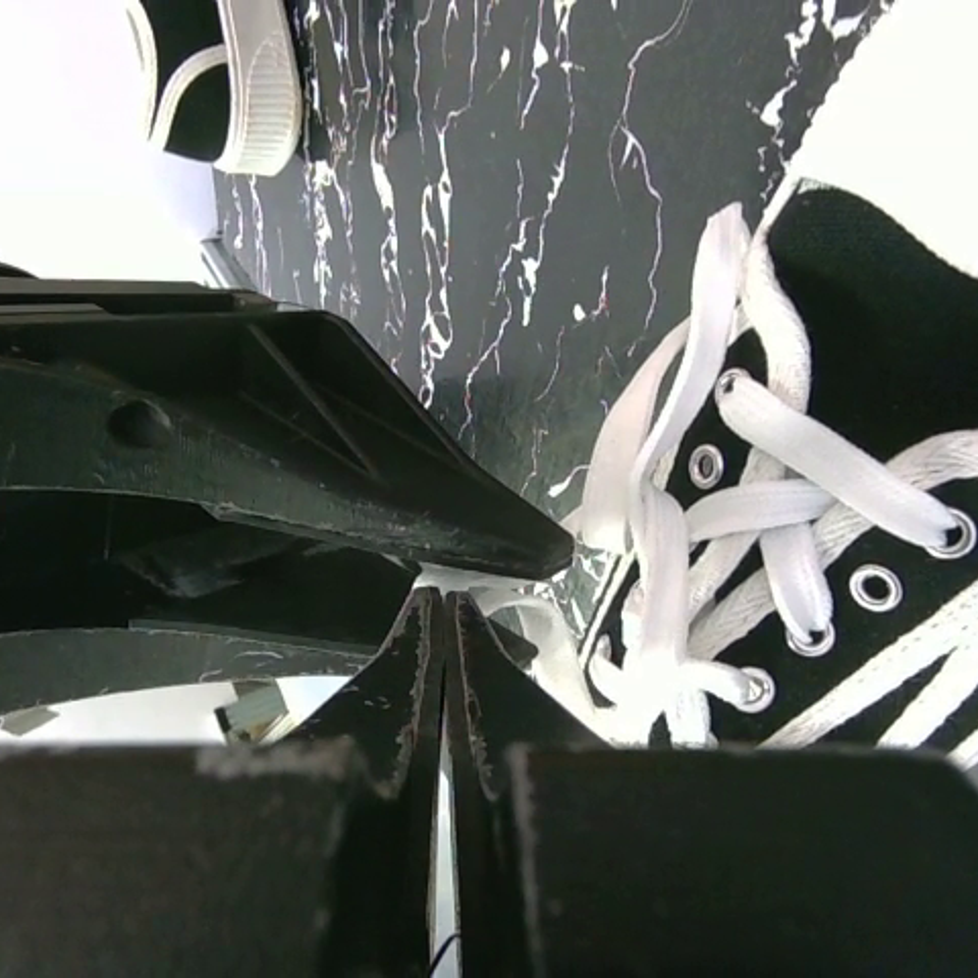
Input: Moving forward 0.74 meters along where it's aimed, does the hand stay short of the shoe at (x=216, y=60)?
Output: No.
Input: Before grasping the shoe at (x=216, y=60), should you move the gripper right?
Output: No.
